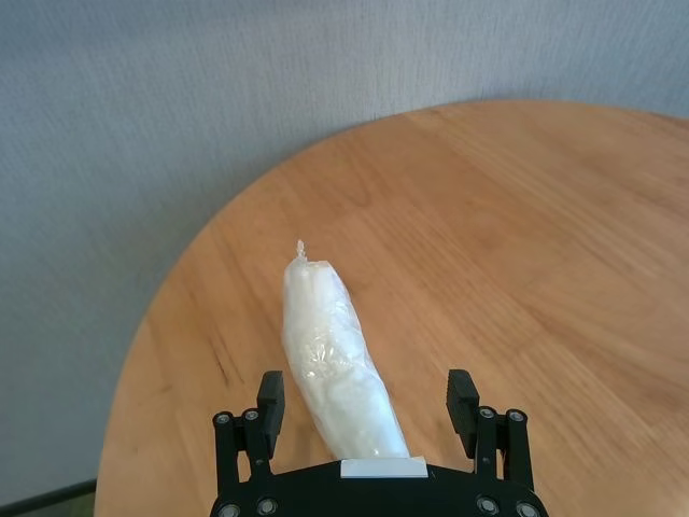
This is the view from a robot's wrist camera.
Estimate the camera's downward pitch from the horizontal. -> Around 48 degrees
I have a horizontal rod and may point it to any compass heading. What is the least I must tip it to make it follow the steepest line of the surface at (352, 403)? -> Around 9 degrees
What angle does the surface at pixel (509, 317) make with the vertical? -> Around 90 degrees
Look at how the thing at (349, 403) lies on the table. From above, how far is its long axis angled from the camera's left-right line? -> Around 72 degrees
